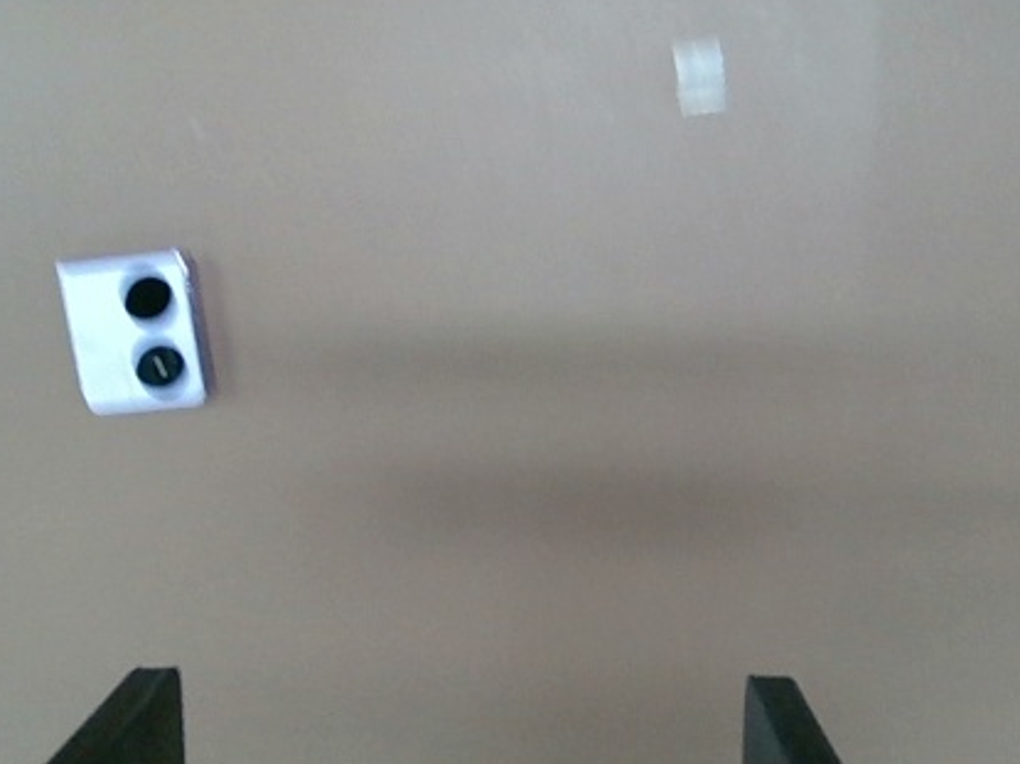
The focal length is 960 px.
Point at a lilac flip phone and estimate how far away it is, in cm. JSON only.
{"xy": [138, 332], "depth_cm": 54.3}
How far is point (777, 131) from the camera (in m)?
0.505
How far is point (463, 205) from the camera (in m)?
0.527
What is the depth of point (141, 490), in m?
0.575
